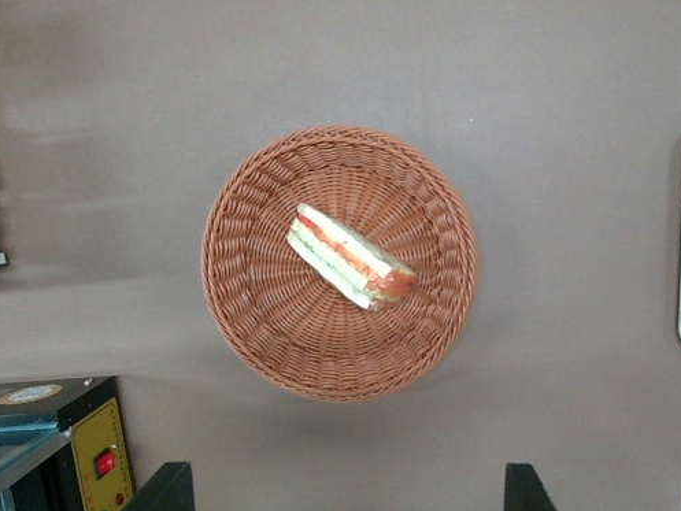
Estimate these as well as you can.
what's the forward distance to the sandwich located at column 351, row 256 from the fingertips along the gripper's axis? ~35.7 cm
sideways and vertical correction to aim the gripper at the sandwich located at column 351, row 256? 2.5 cm left, 3.7 cm up
